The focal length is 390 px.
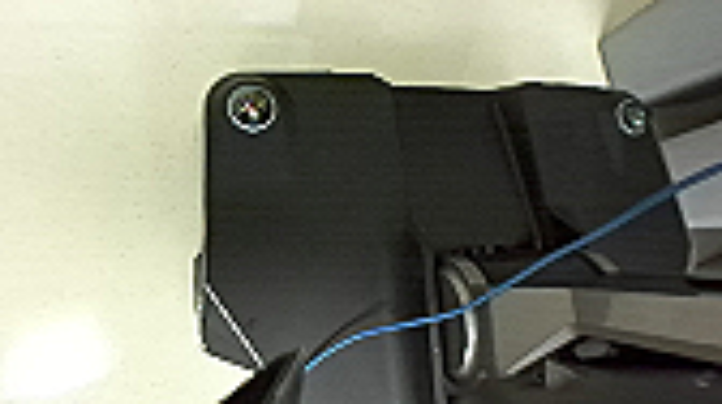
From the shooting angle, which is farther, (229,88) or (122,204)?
(122,204)

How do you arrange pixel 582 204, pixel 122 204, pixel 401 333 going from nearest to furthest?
pixel 401 333, pixel 582 204, pixel 122 204

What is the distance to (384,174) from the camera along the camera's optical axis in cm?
45.9

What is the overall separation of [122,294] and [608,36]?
3.843 feet

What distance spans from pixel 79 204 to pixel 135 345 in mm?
251

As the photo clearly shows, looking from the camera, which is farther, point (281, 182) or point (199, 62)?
point (199, 62)

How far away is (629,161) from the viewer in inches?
22.26

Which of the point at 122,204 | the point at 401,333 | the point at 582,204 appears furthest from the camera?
the point at 122,204

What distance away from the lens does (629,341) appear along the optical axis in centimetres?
23.3

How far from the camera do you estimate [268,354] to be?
1.264 feet

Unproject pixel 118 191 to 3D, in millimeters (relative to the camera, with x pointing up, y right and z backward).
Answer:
(16, -408, -662)

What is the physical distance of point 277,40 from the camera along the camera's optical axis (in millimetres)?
770

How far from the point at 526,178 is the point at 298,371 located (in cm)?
48.5

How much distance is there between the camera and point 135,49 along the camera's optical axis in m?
0.702

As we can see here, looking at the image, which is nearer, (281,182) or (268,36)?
(281,182)

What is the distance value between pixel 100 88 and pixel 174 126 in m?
0.135

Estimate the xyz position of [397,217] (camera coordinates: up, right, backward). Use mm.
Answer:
(-18, 43, -446)

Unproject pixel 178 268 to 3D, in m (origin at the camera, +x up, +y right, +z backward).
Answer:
(-0.115, -0.307, -0.664)

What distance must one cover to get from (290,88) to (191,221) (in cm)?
34.5

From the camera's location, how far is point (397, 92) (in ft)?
1.784

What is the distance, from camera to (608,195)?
53.9 cm

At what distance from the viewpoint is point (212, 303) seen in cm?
39.3

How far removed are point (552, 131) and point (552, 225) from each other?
0.447 feet
